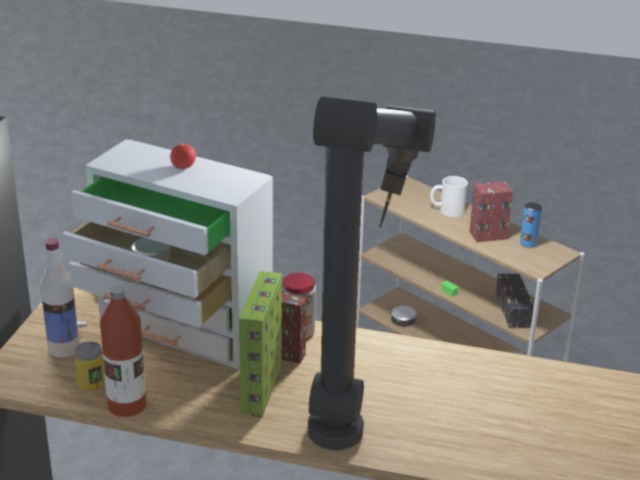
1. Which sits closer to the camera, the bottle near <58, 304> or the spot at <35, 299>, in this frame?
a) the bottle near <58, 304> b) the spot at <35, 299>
a) the bottle near <58, 304>
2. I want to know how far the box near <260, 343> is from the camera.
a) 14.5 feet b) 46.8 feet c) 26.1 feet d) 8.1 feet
d) 8.1 feet
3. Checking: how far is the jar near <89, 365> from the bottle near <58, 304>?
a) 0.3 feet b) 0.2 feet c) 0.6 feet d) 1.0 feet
c) 0.6 feet
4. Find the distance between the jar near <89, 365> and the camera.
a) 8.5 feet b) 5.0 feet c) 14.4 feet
a) 8.5 feet
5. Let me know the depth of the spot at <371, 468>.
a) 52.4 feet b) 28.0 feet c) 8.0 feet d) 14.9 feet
c) 8.0 feet
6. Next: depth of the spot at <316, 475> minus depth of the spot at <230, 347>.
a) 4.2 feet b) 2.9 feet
b) 2.9 feet
